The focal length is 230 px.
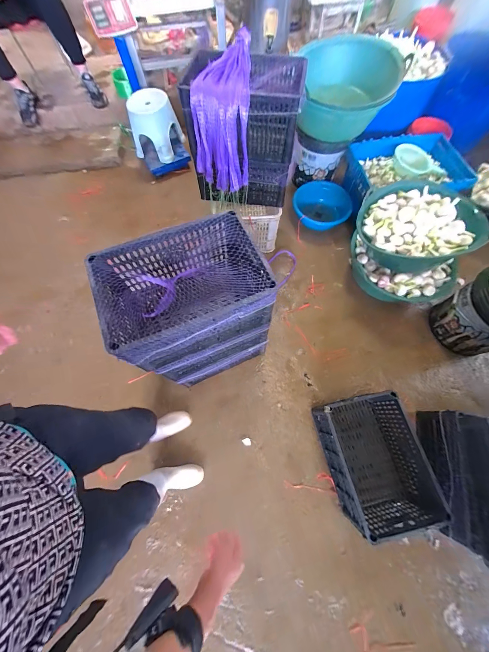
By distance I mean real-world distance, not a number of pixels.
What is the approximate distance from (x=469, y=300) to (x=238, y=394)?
113.5cm

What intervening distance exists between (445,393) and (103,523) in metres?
1.429

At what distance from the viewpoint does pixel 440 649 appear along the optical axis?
83.1 centimetres

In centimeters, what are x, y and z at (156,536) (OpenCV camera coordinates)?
(-35.8, 85.9, 94.9)

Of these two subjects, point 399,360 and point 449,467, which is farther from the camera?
point 399,360

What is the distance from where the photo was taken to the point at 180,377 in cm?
95.8

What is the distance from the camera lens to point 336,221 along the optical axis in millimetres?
1443

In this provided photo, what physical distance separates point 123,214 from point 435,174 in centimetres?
199.0

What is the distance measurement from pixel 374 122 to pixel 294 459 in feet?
6.758

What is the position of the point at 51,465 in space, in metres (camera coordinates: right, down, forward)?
(-0.280, 0.203, 0.339)

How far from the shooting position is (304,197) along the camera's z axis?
1.515m

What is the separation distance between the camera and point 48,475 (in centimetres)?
31.9

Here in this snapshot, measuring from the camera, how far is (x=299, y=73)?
35.89 inches

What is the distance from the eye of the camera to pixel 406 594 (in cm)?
88.9

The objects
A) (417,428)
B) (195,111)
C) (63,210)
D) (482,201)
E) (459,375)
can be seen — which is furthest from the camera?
(63,210)

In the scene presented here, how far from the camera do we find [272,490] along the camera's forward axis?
0.996 metres

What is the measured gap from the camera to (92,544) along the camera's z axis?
0.420 m

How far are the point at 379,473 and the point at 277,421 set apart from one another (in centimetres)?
49.0

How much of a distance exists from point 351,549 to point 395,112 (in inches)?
93.71

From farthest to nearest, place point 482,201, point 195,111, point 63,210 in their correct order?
point 63,210, point 482,201, point 195,111

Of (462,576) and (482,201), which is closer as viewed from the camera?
(462,576)

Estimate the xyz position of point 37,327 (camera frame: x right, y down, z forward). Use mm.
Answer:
(-1138, 7, 1281)
